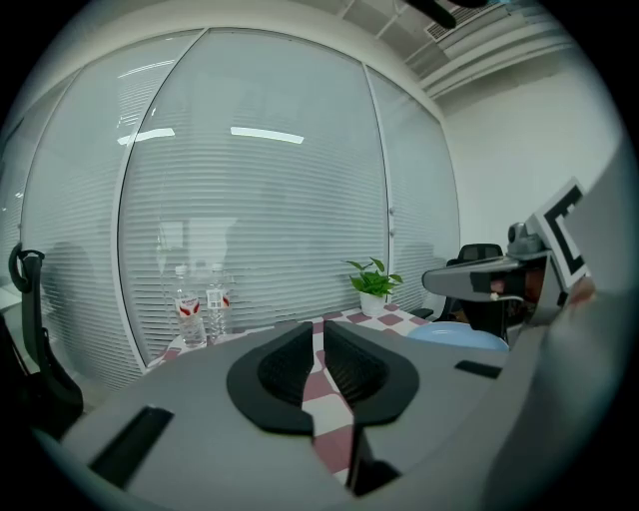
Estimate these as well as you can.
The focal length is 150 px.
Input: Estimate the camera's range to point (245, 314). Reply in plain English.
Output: The camera sees point (245, 314) at a depth of 451 mm.
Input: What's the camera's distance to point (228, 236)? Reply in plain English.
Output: From the viewpoint of this photo, point (228, 236) is 425 mm away.
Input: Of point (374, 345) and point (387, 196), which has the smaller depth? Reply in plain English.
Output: Comparing how far point (374, 345) and point (387, 196) are from the camera, the nearer is point (374, 345).
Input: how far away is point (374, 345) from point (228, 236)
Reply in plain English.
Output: Taking depth into account, point (228, 236) and point (374, 345) are 482 mm apart.
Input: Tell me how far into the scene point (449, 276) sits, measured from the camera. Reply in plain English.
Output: From where the picture was taken, point (449, 276) is about 110 mm away.
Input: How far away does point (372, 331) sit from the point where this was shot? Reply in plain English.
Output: The camera sees point (372, 331) at a depth of 87 mm.
